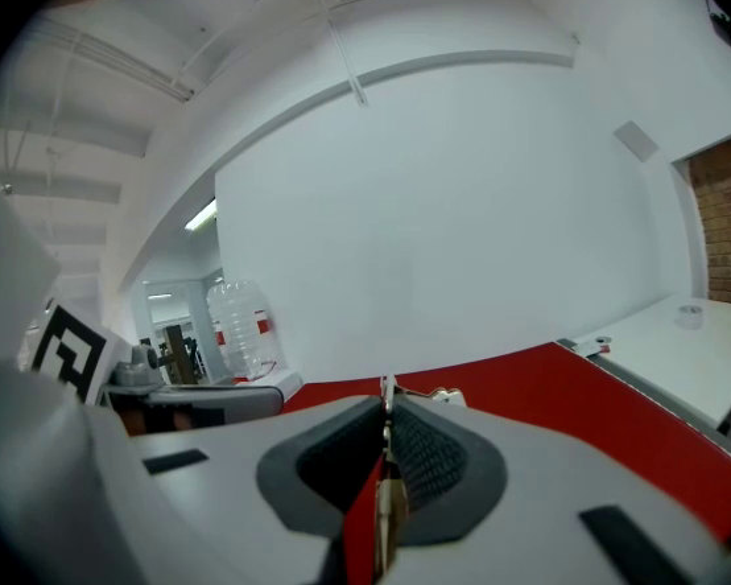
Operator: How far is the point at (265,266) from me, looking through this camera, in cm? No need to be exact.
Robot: 95 centimeters
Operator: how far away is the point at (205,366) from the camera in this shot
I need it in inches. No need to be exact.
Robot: 132 inches
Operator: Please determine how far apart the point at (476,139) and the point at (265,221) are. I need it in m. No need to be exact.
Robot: 1.03 meters
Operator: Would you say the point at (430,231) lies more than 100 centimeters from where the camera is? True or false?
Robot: false
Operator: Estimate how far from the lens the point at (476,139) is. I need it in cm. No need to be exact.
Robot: 63 centimeters
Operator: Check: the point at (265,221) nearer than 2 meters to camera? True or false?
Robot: true
